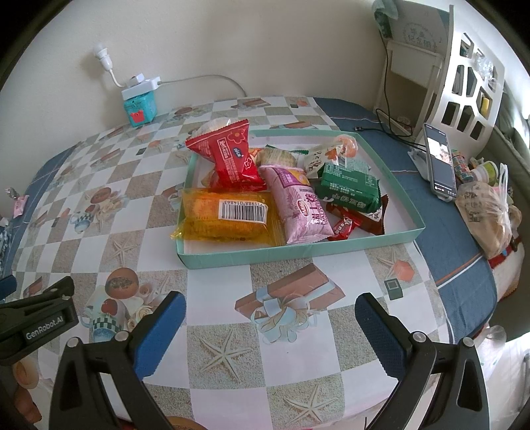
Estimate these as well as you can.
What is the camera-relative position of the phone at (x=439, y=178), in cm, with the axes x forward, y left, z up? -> (28.0, -32.9, 10.6)
